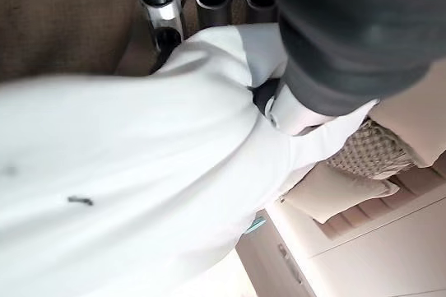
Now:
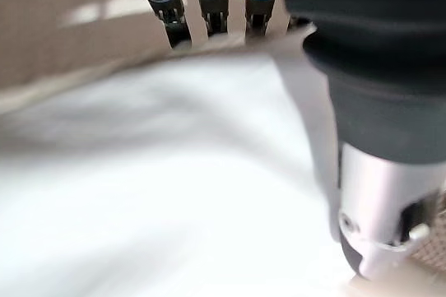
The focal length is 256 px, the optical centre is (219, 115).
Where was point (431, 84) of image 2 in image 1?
on the gripper
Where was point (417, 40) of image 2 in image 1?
on the gripper
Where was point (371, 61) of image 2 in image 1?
on the gripper
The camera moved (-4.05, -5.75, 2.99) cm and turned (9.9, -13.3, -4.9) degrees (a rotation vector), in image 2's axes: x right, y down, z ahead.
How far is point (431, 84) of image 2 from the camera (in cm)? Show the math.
Match in image 1: it moves with the camera, so can't triangulate
Depth by eye: about 5.4 cm
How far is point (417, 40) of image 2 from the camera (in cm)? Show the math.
Match in image 1: it moves with the camera, so can't triangulate
Depth by eye: about 5.2 cm
